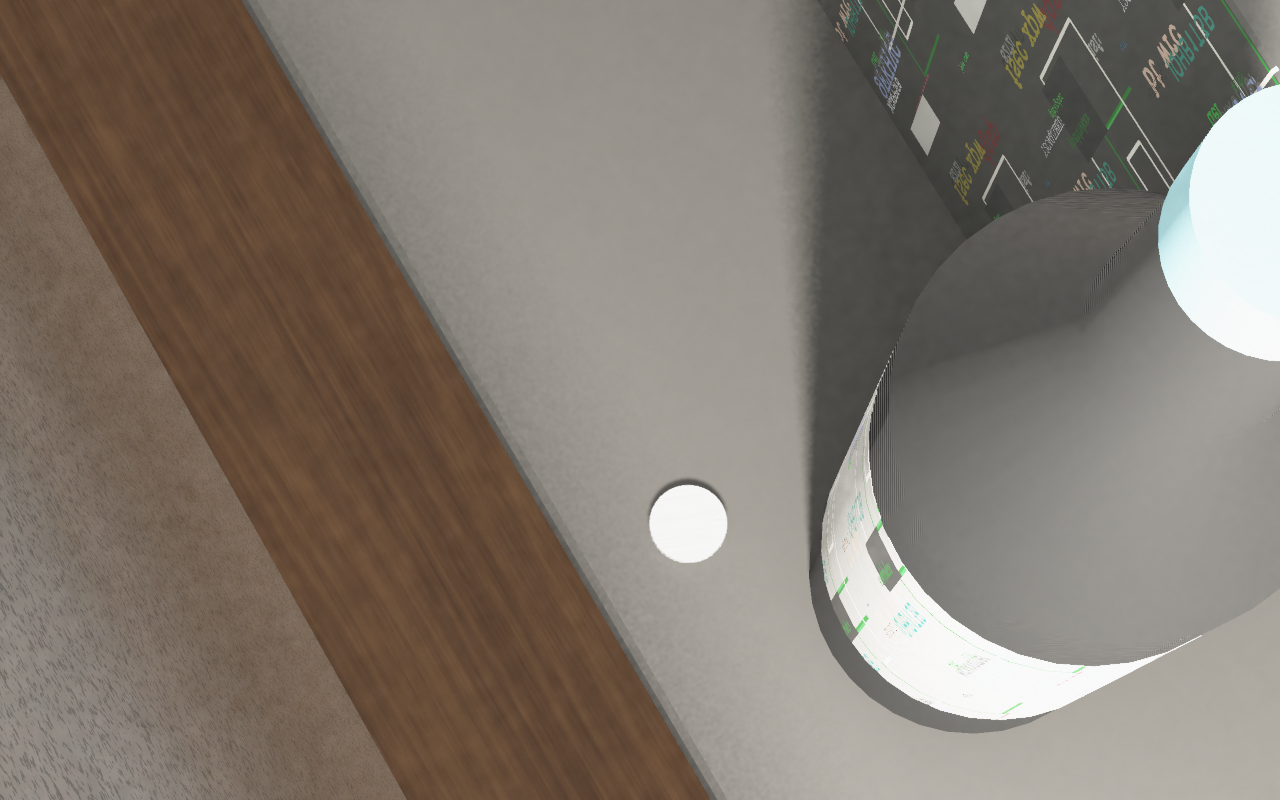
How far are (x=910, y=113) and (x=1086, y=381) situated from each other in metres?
0.246

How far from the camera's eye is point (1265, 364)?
29.7 cm

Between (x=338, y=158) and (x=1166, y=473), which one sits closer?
(x=1166, y=473)

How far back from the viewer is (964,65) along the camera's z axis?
1.706 ft

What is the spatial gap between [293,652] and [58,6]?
476 mm

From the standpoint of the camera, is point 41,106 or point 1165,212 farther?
point 41,106

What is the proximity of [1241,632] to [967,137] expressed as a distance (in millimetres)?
136

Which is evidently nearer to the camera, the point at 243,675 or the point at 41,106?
the point at 243,675

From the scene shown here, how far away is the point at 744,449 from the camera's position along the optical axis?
57.9 cm

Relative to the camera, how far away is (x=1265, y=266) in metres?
0.277

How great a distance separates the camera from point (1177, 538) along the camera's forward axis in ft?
1.173

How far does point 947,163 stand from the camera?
571 millimetres

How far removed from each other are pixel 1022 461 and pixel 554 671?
928 mm

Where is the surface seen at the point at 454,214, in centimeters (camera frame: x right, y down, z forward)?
(-4.6, -4.6, 59.1)

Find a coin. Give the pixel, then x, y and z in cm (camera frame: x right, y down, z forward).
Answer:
[688, 523], at (1.2, 3.0, 57.3)

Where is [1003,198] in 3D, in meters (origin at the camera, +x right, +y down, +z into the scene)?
(0.083, -0.046, 0.544)

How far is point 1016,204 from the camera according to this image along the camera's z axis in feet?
1.762

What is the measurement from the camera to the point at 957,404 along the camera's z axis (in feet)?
1.218
